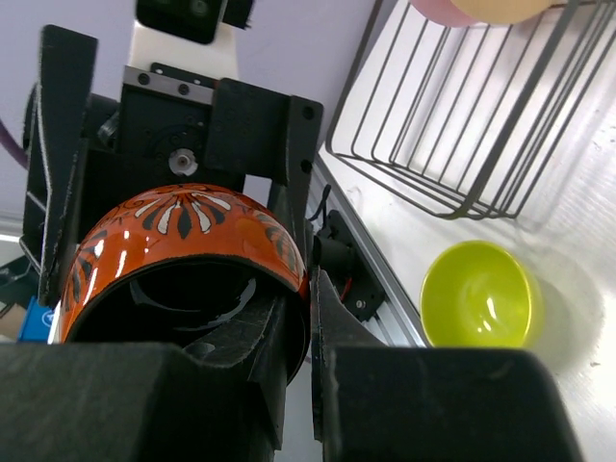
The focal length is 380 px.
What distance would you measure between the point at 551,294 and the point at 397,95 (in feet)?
1.179

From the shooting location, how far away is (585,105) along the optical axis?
32.9cm

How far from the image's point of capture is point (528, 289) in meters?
0.283

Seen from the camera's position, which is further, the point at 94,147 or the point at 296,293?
the point at 94,147

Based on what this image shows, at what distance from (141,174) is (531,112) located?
0.364m

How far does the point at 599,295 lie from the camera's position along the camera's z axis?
293 millimetres

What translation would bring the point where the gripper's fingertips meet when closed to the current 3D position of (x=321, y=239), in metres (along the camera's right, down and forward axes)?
(0.015, -0.004, 0.405)

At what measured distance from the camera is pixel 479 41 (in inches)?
17.59

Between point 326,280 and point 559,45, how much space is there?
1.258 ft

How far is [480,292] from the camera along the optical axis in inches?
14.15

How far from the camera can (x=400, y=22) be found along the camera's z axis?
0.565 meters

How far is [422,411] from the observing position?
3.0 cm

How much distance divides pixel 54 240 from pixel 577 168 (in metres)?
0.377

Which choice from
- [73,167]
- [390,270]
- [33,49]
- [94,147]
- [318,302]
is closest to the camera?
[318,302]

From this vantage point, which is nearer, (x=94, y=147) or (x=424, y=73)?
(x=94, y=147)

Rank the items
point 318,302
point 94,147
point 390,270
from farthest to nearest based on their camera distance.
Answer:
1. point 390,270
2. point 94,147
3. point 318,302

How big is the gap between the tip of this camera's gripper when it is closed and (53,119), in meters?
0.120

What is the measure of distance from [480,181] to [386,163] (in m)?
0.276

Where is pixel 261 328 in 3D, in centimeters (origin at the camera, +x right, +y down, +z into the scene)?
(-1.2, 2.2, 8.5)

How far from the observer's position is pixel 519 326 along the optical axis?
0.327m

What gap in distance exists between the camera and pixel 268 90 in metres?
0.212

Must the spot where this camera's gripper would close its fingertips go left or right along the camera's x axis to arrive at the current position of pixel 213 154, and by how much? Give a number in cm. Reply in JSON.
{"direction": "left", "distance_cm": 5.1}

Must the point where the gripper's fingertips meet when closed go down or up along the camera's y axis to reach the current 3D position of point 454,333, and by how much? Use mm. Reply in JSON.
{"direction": "down", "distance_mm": 81}

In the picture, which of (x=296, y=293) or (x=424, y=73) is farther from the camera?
(x=424, y=73)

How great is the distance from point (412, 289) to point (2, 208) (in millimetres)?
771

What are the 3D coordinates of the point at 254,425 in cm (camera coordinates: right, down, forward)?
(-1.0, 3.3, 6.2)

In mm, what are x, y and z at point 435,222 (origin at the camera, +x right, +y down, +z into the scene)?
(144, -8, 452)
